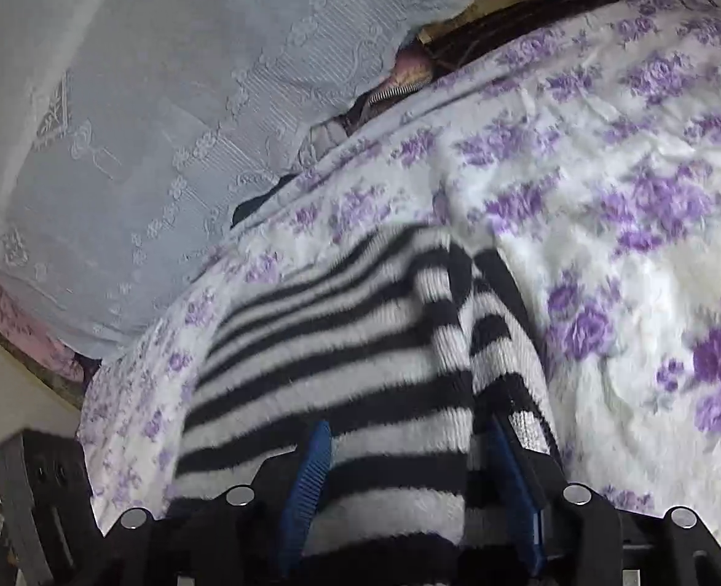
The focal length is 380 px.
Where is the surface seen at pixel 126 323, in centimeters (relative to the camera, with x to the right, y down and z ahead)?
(-66.1, 6.9, 91.3)

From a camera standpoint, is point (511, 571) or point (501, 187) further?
point (501, 187)

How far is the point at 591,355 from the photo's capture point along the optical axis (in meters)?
0.115

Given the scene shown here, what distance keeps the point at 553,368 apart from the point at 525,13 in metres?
0.507

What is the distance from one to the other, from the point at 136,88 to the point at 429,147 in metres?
0.590

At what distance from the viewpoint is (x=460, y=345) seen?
11.9 cm

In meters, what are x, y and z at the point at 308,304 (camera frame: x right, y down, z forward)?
(-0.027, 0.006, 0.199)

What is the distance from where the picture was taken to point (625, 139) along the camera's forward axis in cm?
17.8

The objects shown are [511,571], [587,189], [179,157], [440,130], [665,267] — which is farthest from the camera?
[179,157]

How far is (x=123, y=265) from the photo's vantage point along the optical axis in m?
0.790

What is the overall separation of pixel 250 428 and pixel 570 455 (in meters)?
0.127

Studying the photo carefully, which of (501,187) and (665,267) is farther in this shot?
(501,187)

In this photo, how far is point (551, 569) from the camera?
0.171ft

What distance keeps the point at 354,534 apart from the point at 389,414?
0.130 feet

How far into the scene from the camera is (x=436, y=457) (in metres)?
0.095

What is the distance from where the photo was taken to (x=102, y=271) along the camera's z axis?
31.47 inches

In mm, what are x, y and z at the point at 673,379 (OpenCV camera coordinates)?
(99, 25, 87)

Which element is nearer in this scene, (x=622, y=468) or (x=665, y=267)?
(x=622, y=468)

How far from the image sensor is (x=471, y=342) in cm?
12.8

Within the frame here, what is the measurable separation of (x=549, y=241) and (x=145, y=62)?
28.09 inches

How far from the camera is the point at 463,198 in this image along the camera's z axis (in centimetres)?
24.5

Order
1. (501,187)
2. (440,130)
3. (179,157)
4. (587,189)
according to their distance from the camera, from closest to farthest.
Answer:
(587,189) < (501,187) < (440,130) < (179,157)

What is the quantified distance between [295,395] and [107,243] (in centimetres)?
85.1
